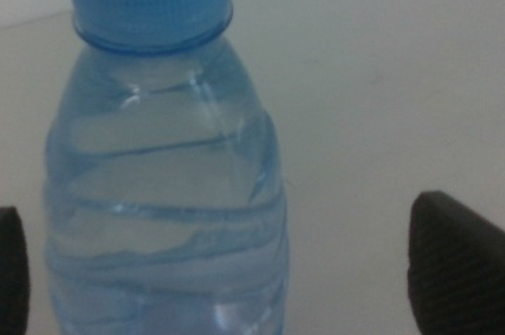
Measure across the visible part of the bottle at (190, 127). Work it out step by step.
Actual size ~ 12.0 cm
Opposite edges: (52, 127), (272, 127)
Size in pixels = 272 - 52 = 220 px
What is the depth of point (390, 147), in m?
0.326
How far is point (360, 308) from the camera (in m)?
0.245
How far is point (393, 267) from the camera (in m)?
0.261
